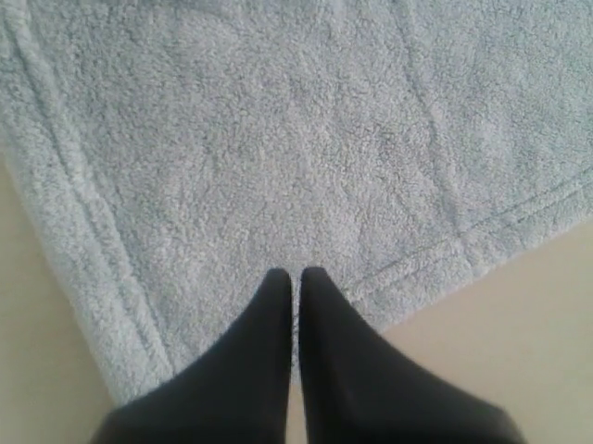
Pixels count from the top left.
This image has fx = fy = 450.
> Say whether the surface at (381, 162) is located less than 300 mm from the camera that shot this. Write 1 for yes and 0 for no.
1
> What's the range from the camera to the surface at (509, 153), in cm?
21.4 cm.
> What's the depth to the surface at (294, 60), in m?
0.167 m.
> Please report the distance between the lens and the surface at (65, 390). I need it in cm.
15.3 cm.
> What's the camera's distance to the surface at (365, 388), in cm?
6.3 cm.
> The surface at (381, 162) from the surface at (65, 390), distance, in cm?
14.3 cm.
